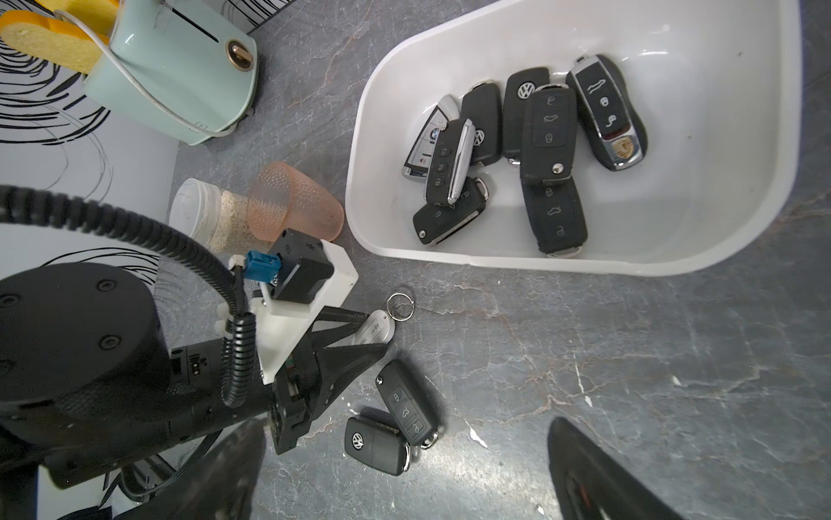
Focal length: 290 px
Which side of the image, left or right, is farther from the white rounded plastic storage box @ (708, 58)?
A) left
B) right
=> A) left
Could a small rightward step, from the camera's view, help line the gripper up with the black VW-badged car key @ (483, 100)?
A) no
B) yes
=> B) yes
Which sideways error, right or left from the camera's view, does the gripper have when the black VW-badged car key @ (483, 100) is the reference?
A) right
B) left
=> B) left
